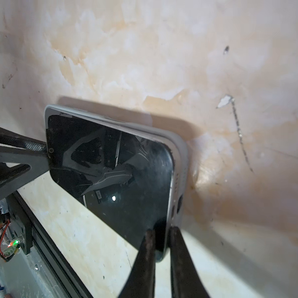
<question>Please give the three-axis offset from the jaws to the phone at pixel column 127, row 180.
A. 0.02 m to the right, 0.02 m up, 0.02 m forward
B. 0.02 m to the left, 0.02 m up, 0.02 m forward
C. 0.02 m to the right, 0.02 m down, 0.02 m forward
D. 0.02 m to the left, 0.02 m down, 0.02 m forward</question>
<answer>B</answer>
